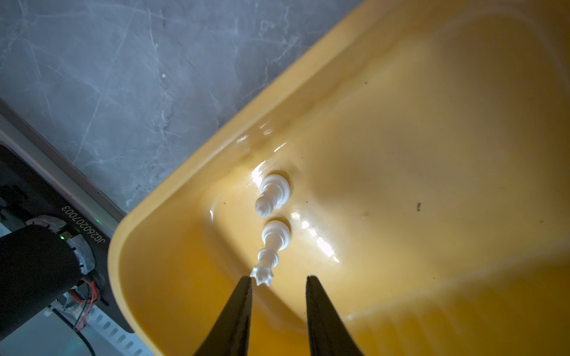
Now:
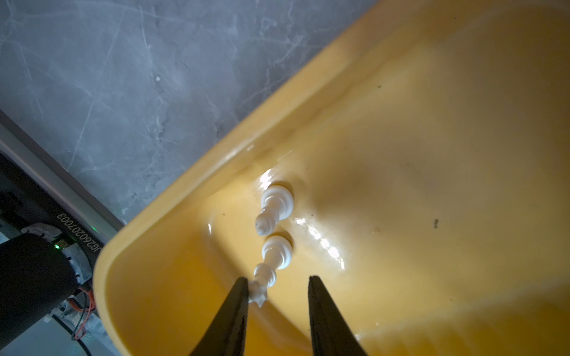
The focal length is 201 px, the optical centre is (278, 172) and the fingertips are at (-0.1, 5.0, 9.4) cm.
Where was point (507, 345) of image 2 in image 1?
[482, 316]
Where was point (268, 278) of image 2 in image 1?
[271, 260]
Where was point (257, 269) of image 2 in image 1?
[260, 254]
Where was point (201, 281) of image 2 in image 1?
[204, 266]
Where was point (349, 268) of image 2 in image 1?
[342, 250]
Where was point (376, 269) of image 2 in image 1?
[366, 251]
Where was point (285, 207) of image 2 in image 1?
[282, 194]
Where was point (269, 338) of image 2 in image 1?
[267, 322]
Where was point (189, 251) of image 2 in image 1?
[192, 238]
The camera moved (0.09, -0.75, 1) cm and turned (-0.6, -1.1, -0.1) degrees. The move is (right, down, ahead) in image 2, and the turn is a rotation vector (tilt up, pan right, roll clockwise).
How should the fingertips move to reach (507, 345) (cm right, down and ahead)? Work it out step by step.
In image 1: (482, 316)
Lens distortion: small
Without the rotation = (482, 316) rotated by (0.6, 1.1, 0.1) degrees = (488, 316)
Parallax in y = 316 - 345 = -29 px
Pixels from centre = 316 - 172 = 144 px
Depth = (focal length * move down - pixels from centre * move ahead) / parallax = (201 * (-0.75) - 144 * 1) / (-29) = (-150.75 - 144) / (-29) = -294.75 / (-29) = 10.2 cm
Right of the camera ~ 11.7 cm
Down from the camera ~ 8.3 cm
From the fingertips = (right, down, depth) - fingertips = (11.7, 8.3, 10.2) - (-0.1, 5.0, 9.4) = (11.8, 3.3, 0.8) cm
Would the fingertips close on that exact spot? no
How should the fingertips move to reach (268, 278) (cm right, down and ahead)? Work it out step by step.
In image 1: (271, 260)
Lens distortion: small
Without the rotation = (271, 260) rotated by (0.6, 1.1, 0.1) degrees = (275, 257)
Parallax in y = 257 - 278 = -21 px
Pixels from centre = 257 - 172 = 85 px
Depth = (focal length * move down - pixels from centre * move ahead) / parallax = (201 * (-0.75) - 85 * 1) / (-21) = (-150.75 - 85) / (-21) = -235.75 / (-21) = 11.2 cm
Right of the camera ~ -0.5 cm
Down from the camera ~ 5.6 cm
From the fingertips = (right, down, depth) - fingertips = (-0.5, 5.6, 11.2) - (-0.1, 5.0, 9.4) = (-0.4, 0.6, 1.8) cm
Would the fingertips close on that exact spot? maybe
